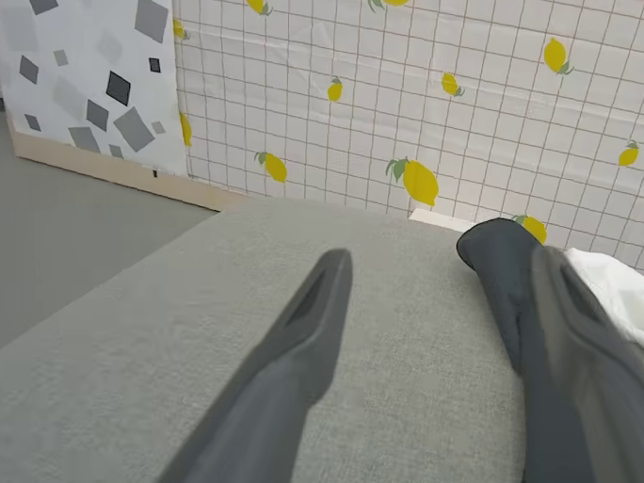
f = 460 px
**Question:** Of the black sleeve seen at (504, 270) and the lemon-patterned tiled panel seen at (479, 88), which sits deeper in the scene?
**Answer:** the lemon-patterned tiled panel

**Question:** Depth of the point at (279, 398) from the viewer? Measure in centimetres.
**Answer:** 7.7 cm

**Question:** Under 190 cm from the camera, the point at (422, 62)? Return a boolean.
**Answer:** true

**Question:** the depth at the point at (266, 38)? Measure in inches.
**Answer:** 37.9 in

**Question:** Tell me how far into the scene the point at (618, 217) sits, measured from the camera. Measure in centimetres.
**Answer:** 80.9 cm

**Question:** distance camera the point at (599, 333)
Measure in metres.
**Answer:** 0.071 m

